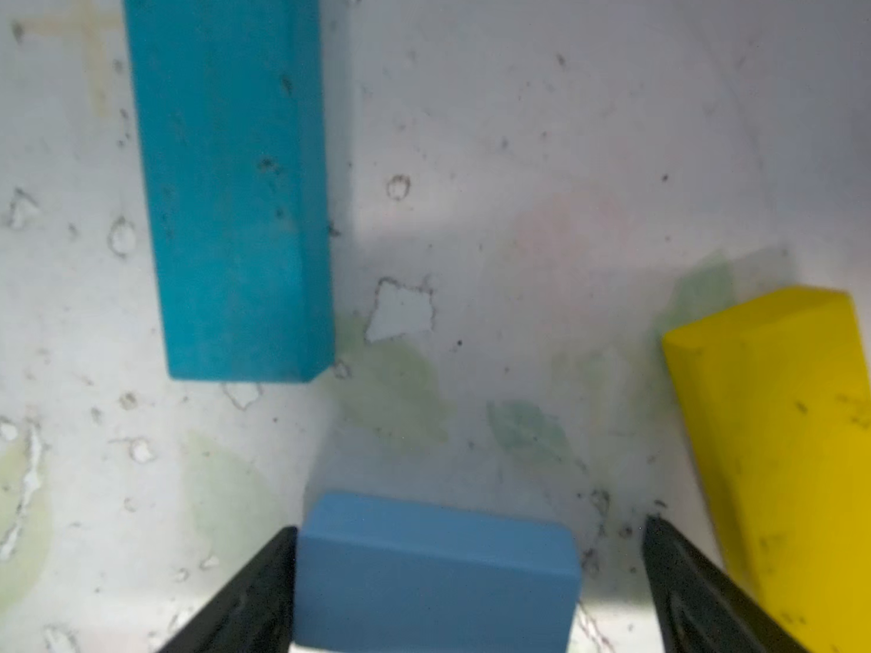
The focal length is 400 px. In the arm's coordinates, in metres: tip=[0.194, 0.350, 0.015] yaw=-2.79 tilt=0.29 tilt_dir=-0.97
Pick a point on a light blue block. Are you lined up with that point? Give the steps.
Light blue block: at (430, 576)
Spot straight below the gripper: (478, 535)
Offset right in the image ≈ -0.009 m
Offset up in the image ≈ 0.001 m
Image right, in the arm's axes = (cos(yaw), sin(yaw)) = (cos(-2.79), sin(-2.79)) = (-0.939, -0.344)
Image up, in the arm's axes = (-sin(yaw), cos(yaw)) = (0.344, -0.939)
Move = offset right * image right + offset up * image up = -0.009 * (-0.939, -0.344) + 0.001 * (0.344, -0.939) = (0.009, 0.002) m
New position = tip + move = (0.194, 0.350) + (0.009, 0.002) = (0.203, 0.352) m
Length of the move = sqrt(0.009^2 + 0.002^2) = 0.009 m
Lined up (within 0.02 m)? 0.009 < 0.02, so yes
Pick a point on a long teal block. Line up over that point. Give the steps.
Long teal block: at (235, 161)
Spot straight below the gripper: (478, 535)
Offset right in the image ≈ -0.043 m
Offset up in the image ≈ 0.078 m
Image right, in the arm's axes = (cos(yaw), sin(yaw)) = (cos(-2.79), sin(-2.79)) = (-0.939, -0.344)
Image up, in the arm's axes = (-sin(yaw), cos(yaw)) = (0.344, -0.939)
Move = offset right * image right + offset up * image up = -0.043 * (-0.939, -0.344) + 0.078 * (0.344, -0.939) = (0.067, -0.058) m
New position = tip + move = (0.194, 0.350) + (0.067, -0.058) = (0.261, 0.292) m
Length of the move = sqrt(0.067^2 + (-0.058)^2) = 0.089 m
Lined up already (within 0.02 m)? 0.089 >= 0.02, so no
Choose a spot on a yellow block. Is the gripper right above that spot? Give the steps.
Yellow block: at (791, 466)
Spot straight below the gripper: (478, 535)
Offset right in the image ≈ 0.060 m
Offset up in the image ≈ 0.026 m
Image right, in the arm's axes = (cos(yaw), sin(yaw)) = (cos(-2.79), sin(-2.79)) = (-0.939, -0.344)
Image up, in the arm's axes = (-sin(yaw), cos(yaw)) = (0.344, -0.939)
Move = offset right * image right + offset up * image up = 0.060 * (-0.939, -0.344) + 0.026 * (0.344, -0.939) = (-0.047, -0.045) m
New position = tip + move = (0.194, 0.350) + (-0.047, -0.045) = (0.147, 0.305) m
Length of the move = sqrt((-0.047)^2 + (-0.045)^2) = 0.065 m
Lined up (within 0.02 m)? 0.065 >= 0.02, so no
